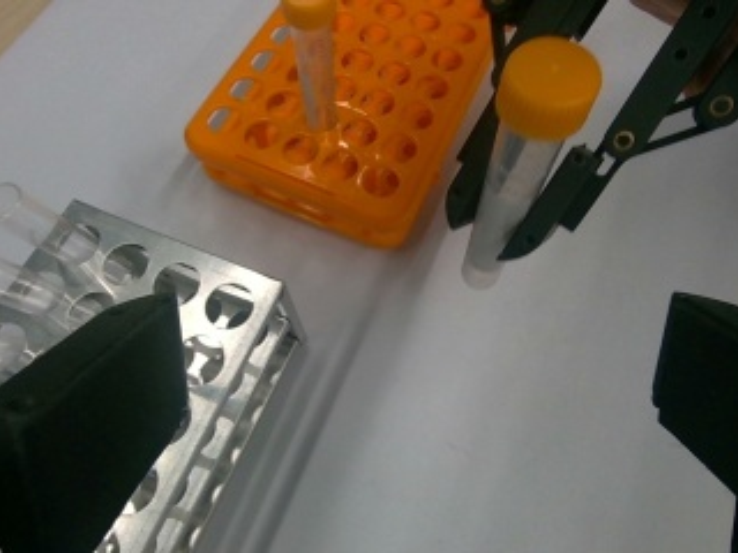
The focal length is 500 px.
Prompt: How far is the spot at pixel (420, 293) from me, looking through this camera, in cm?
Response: I'd say 27.5 centimeters.

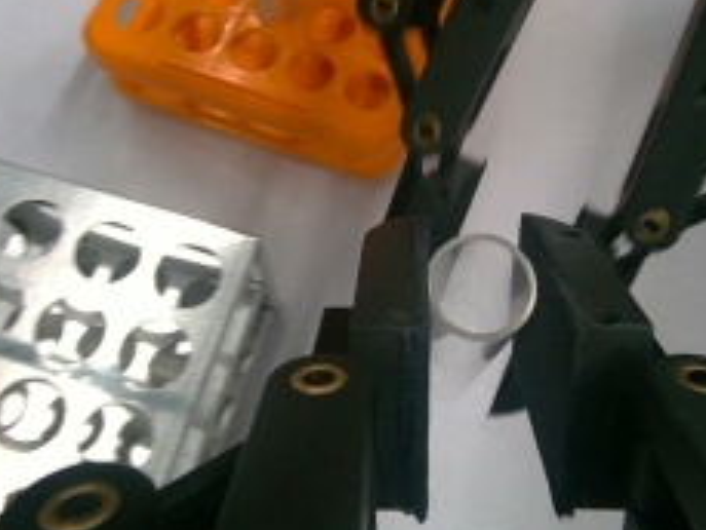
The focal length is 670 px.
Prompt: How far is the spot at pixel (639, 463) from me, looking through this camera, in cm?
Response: I'd say 7.2 centimeters.

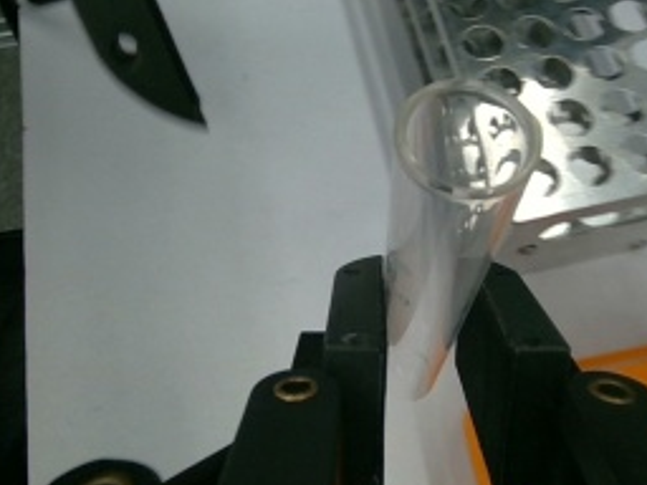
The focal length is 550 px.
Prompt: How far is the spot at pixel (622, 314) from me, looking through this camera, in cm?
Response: I'd say 26.3 centimeters.

